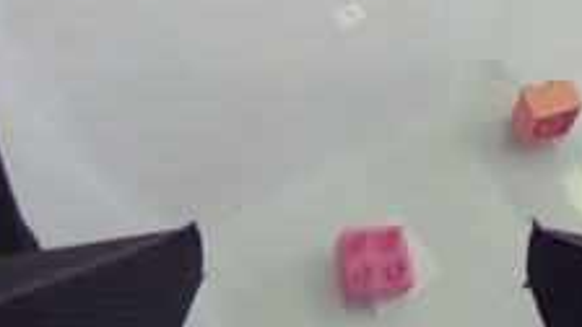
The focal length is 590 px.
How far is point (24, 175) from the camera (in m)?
0.140
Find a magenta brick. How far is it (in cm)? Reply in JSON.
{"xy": [372, 247], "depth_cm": 28.9}
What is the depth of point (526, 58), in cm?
35.4
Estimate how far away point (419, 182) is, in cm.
31.8
